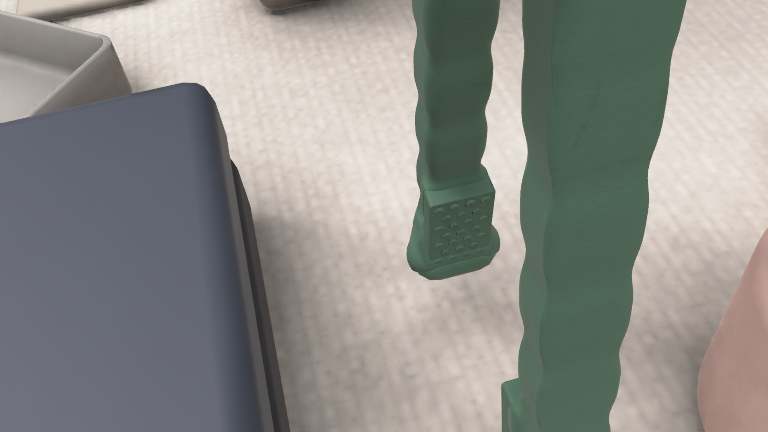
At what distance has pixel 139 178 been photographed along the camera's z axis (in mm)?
197

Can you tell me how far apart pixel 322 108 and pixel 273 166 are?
3.8 cm

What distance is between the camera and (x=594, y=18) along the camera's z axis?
79 millimetres

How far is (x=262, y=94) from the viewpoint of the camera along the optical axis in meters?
0.320

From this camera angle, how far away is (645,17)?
81 millimetres

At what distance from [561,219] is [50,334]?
4.80 inches

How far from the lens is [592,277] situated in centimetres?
11.1

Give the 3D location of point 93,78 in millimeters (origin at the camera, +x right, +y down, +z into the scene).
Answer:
(-119, -56, 299)

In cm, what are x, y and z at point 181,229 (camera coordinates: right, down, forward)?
(-5.1, 0.3, 18.3)

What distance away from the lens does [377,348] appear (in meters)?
0.231

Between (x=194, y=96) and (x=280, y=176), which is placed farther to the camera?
(x=280, y=176)

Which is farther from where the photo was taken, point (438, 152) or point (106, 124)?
point (106, 124)

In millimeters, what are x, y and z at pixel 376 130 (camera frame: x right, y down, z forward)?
(-3, -35, 298)

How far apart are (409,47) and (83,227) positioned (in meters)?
0.189

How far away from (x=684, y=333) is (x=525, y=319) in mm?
123

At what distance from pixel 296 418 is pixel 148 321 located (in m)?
0.069

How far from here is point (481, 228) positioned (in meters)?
0.202

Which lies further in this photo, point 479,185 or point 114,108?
point 114,108

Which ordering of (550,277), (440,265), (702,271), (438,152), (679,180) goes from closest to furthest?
(550,277), (438,152), (440,265), (702,271), (679,180)

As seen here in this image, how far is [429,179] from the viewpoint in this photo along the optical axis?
0.619 ft

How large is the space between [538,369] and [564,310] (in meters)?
0.018

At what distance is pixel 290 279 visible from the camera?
25.1 cm

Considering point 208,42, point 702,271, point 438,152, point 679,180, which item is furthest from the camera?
point 208,42
